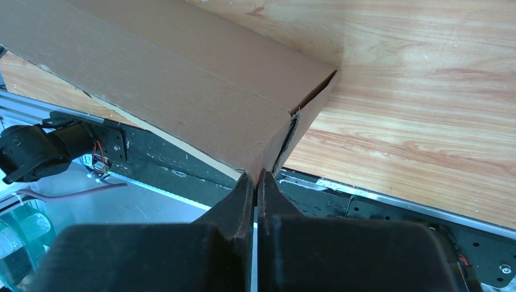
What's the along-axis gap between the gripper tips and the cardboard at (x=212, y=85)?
68 millimeters

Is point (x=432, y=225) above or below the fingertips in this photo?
below

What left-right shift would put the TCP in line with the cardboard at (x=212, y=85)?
left by 25 millimeters

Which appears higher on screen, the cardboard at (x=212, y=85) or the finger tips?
the cardboard at (x=212, y=85)

